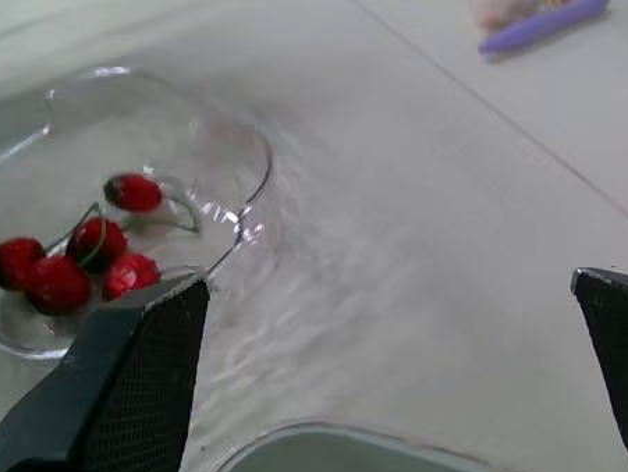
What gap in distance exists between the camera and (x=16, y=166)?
378 mm

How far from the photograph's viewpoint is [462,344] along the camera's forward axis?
26.7cm

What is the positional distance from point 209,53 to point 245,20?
0.173ft

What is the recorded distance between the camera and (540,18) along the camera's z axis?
1.368 ft

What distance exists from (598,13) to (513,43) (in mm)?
90

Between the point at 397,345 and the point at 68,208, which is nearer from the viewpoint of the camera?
the point at 397,345

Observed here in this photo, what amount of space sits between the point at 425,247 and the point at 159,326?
0.245 m

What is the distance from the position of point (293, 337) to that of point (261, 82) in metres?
0.217

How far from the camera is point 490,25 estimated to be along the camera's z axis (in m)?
0.427

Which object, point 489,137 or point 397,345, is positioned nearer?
point 397,345

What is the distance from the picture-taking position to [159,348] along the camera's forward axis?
0.076 metres

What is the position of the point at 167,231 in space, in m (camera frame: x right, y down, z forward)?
(-0.087, -0.002, 0.333)

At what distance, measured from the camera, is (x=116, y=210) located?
34.5 centimetres

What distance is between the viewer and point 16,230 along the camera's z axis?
344mm

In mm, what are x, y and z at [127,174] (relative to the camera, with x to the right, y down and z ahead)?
(-111, -36, 332)

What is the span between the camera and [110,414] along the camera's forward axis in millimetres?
62

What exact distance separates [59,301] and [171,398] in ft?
0.784

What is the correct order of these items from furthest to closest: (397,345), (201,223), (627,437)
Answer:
1. (201,223)
2. (397,345)
3. (627,437)

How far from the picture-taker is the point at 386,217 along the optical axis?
0.323m

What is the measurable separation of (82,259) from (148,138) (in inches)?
4.54

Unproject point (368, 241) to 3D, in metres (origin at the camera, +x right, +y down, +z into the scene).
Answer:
(0.031, 0.003, 0.313)

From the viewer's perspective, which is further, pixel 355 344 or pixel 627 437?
pixel 355 344

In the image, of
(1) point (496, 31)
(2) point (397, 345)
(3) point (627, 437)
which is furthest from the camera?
(1) point (496, 31)
